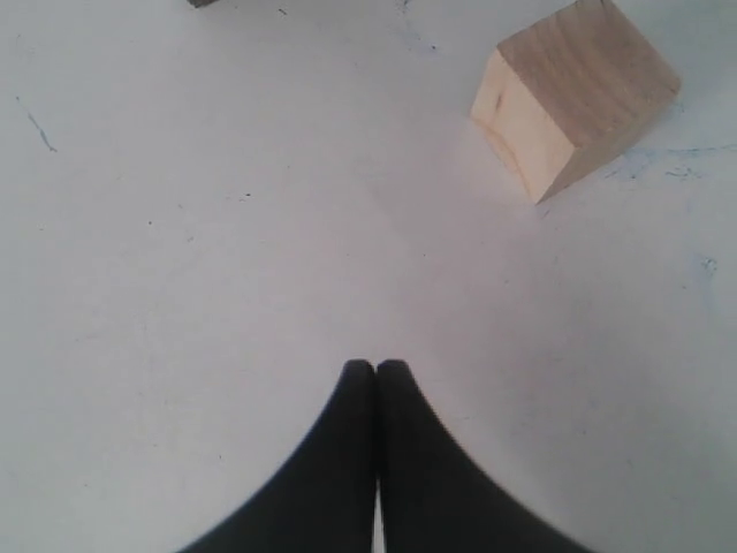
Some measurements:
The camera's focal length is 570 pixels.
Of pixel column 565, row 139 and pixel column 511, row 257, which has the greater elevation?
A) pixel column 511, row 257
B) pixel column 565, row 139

B)

